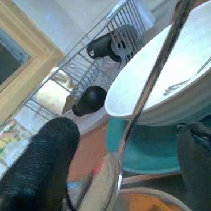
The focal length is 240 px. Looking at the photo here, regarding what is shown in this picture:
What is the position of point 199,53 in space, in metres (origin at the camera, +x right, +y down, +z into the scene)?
(0.110, -0.060, 0.274)

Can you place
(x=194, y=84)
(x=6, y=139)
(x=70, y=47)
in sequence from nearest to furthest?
(x=194, y=84), (x=6, y=139), (x=70, y=47)

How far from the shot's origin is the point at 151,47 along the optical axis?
31.0cm

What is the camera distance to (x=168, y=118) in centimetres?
19.1

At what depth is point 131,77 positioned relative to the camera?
1.006ft

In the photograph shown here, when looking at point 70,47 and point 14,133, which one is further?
point 70,47

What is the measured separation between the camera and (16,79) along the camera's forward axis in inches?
25.73

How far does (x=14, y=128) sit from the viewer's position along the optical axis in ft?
1.361

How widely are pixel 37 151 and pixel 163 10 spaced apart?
692 mm

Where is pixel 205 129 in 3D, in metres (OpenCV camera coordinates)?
(0.037, 0.009, 0.084)

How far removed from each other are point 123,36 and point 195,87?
397mm

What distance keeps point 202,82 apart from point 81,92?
1.347 feet

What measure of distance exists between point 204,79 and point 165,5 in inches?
23.64

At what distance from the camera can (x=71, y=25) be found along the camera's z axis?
32.30 inches

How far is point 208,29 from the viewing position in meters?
0.255

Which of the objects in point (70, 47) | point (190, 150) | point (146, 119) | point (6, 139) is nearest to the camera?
point (190, 150)

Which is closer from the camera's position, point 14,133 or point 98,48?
point 14,133

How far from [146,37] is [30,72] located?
0.337 m

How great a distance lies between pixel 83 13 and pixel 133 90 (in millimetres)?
600

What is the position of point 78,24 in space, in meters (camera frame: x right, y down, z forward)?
(-0.098, -0.289, 0.840)

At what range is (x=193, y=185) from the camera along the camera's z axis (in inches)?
3.33

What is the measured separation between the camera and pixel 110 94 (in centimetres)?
28.5

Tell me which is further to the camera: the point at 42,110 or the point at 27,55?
the point at 27,55
